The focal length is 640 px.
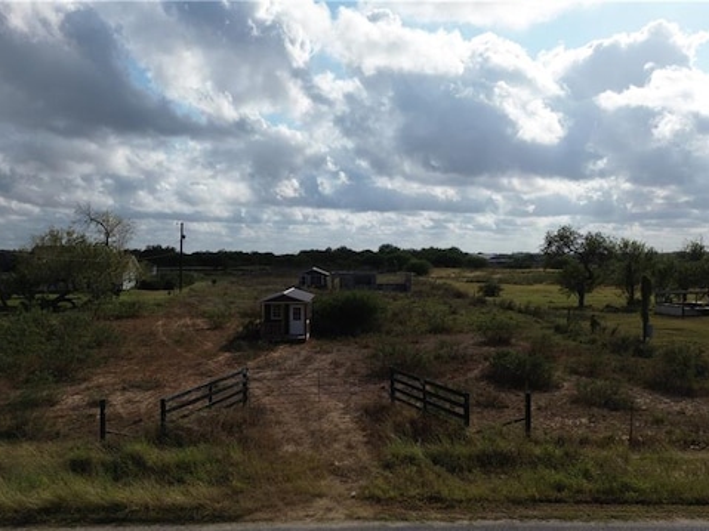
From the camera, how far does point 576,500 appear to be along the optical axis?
8770 millimetres

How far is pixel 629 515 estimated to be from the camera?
26.9ft

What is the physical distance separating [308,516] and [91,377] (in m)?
16.2

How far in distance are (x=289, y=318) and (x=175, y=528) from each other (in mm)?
23945

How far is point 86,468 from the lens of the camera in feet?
33.3

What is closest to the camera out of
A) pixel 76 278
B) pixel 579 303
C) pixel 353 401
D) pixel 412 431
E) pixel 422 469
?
pixel 422 469

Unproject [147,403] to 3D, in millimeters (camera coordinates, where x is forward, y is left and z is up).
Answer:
(17722, 5815, -3865)

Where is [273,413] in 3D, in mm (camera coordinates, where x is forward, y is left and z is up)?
(15757, 2020, -3668)

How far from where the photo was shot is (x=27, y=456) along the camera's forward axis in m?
11.0

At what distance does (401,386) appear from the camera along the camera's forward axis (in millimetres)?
18984

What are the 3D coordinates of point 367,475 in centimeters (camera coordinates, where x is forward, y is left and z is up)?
(1022, -21, -336)

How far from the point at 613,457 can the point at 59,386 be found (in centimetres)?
1683

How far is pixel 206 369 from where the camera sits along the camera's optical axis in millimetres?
23596

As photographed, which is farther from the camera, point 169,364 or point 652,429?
point 169,364

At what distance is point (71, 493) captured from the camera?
851 centimetres

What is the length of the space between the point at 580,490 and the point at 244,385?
927 cm

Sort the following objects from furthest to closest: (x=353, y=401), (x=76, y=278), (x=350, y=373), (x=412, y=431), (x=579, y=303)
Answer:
(x=579, y=303) → (x=76, y=278) → (x=350, y=373) → (x=353, y=401) → (x=412, y=431)

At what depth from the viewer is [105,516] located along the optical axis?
8030mm

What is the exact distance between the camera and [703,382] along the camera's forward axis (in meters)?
20.5

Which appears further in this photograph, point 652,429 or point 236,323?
point 236,323

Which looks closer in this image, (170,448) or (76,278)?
(170,448)

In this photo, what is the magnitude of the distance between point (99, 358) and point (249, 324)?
385 inches

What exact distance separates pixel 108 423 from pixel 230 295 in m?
45.6
